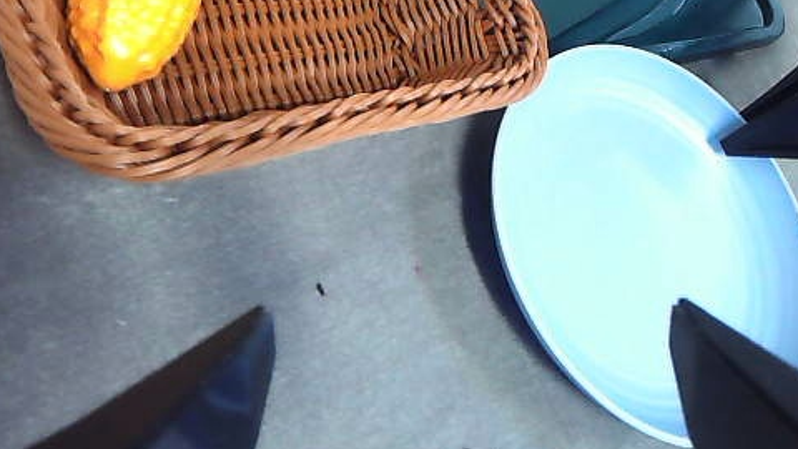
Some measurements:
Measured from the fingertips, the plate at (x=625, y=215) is 27.9 cm away.
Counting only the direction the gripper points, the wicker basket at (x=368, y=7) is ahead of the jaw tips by 25.5 cm.
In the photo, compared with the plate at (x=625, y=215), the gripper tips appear lower.
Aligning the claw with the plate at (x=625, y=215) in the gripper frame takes 7.7 cm right and 10.1 cm down.
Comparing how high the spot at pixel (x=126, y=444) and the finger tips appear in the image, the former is lower.
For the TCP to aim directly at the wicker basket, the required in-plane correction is 5.2 cm left and 0.5 cm up.
